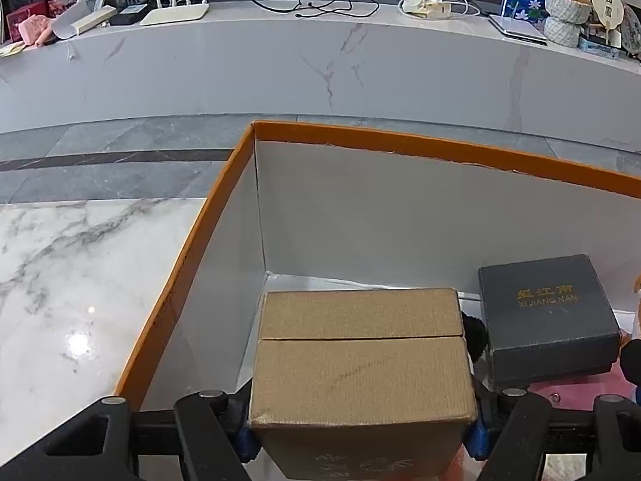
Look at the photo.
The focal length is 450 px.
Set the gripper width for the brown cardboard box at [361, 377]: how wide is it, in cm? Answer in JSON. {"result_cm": 5.4}
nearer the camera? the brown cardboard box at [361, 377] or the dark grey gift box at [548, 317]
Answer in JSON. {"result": "brown cardboard box"}
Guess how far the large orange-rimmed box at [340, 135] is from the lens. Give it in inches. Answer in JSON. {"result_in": 8.5}
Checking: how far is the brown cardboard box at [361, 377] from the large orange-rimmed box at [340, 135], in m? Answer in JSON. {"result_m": 0.144}
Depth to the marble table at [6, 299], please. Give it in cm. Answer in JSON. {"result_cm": 25.8}
